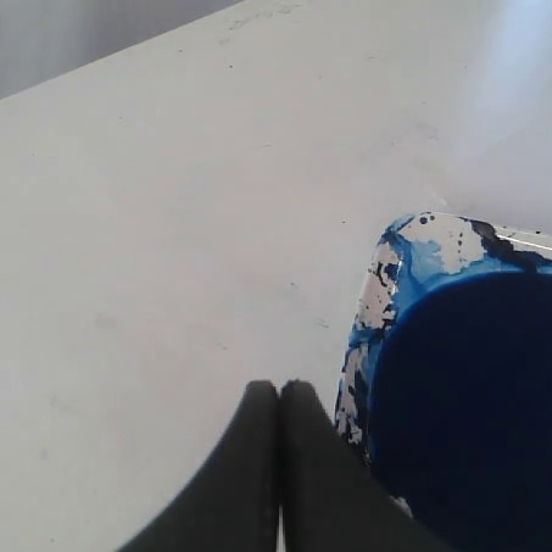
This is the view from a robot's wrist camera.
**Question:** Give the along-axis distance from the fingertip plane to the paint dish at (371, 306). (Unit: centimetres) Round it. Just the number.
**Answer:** 18

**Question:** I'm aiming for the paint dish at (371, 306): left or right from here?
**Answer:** right

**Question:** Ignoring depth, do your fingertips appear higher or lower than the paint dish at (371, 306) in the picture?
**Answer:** lower

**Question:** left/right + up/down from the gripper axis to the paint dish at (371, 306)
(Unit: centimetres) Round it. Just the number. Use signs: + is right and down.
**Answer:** [5, 5]

